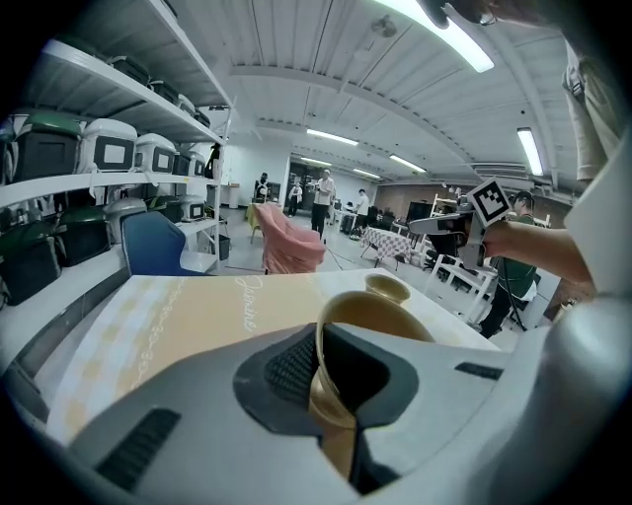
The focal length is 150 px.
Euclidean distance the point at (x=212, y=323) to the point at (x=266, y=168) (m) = 5.41
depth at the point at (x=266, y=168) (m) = 4.50
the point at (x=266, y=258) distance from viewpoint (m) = 1.29
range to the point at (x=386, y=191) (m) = 5.24
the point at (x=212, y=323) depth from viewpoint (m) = 0.20
